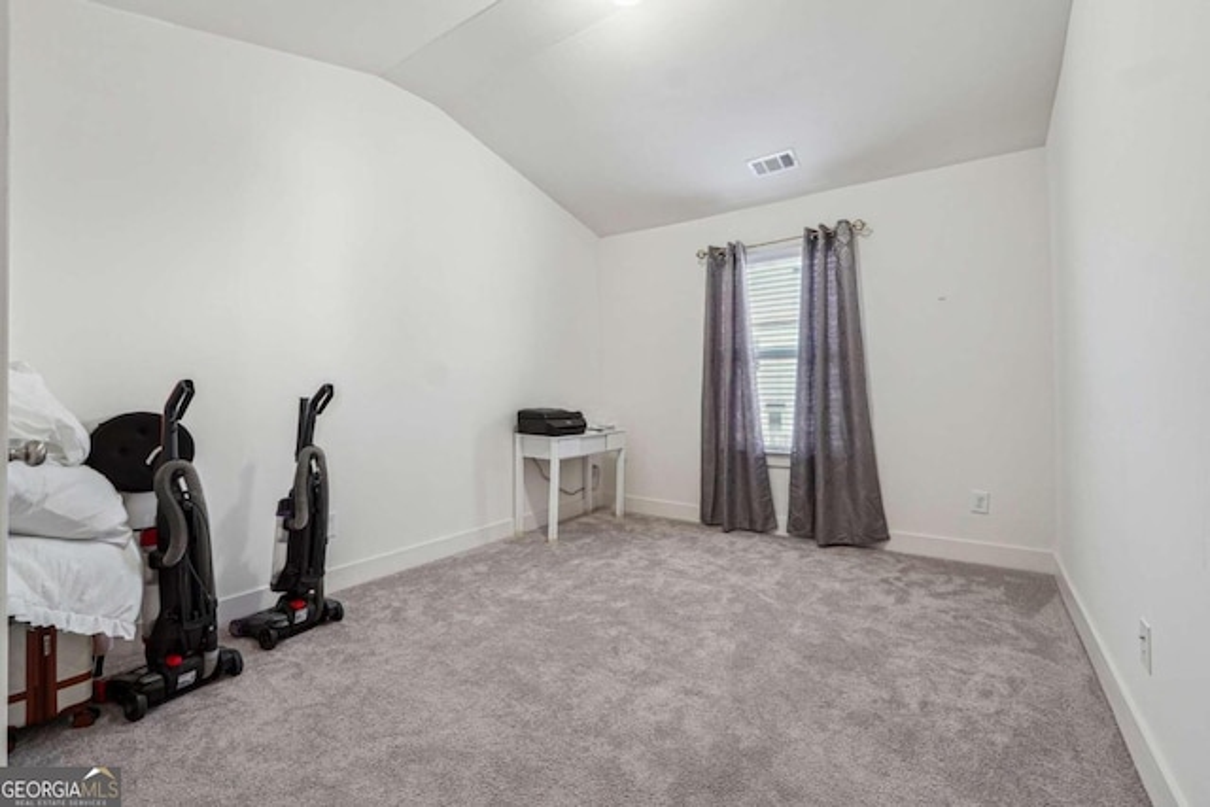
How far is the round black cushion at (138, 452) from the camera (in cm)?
194.0
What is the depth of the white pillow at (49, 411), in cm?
164.4
